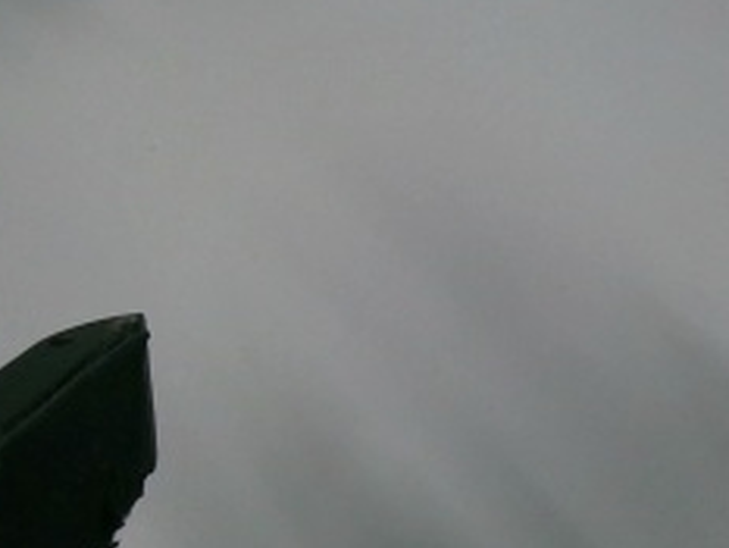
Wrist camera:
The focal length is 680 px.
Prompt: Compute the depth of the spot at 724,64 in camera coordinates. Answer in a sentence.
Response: In this image, the depth of the spot at 724,64 is roughly 7.9 inches.

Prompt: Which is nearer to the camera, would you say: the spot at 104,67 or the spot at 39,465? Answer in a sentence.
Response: The spot at 104,67 and the spot at 39,465 differ in depth, and the closer of them is the spot at 39,465.

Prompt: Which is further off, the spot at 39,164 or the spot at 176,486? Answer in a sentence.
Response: Of the spot at 39,164 and the spot at 176,486, the one sitting further away is the spot at 39,164.

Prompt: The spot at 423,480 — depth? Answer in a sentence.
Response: Measured from the camera, the spot at 423,480 is 5.6 inches away.

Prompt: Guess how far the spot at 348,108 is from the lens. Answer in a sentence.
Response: The depth of the spot at 348,108 is 8.2 inches.

